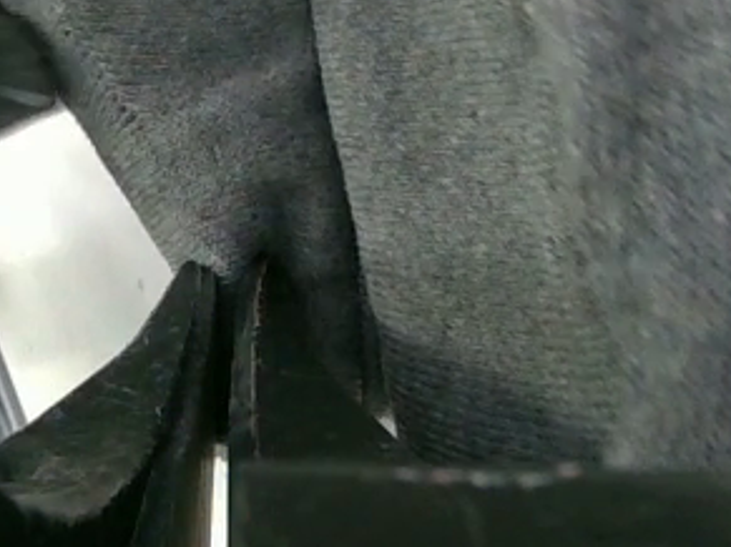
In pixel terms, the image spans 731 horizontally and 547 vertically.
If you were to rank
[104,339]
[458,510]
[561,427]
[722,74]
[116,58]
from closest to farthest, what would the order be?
[458,510] < [722,74] < [561,427] < [116,58] < [104,339]

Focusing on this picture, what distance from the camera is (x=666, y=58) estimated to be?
72 mm

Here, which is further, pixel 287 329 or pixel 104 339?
pixel 104 339

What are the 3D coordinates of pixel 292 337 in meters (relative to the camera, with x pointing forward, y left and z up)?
(0.110, 0.008, -0.007)

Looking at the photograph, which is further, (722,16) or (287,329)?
(287,329)

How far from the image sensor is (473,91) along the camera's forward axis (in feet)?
0.338

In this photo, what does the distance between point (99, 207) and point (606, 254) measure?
225mm

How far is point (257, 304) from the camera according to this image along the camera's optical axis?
0.119m

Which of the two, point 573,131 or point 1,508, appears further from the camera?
point 573,131

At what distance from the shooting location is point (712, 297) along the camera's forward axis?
0.070 metres

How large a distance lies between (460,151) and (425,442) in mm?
35

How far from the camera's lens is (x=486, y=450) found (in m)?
0.110

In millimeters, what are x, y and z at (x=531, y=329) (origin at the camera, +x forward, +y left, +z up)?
(101, -16, -5)

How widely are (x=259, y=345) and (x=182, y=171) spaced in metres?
0.035

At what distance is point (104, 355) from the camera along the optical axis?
30.1 centimetres

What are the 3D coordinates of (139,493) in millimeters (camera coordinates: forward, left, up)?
(66, 15, -14)

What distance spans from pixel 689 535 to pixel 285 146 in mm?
101

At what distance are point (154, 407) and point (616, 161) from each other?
1.77 inches

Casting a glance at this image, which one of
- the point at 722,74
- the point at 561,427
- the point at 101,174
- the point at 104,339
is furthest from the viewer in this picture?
the point at 104,339

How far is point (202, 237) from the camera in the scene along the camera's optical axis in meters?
0.133

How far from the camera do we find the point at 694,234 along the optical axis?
0.231 ft

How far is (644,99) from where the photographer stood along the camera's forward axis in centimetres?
7.2
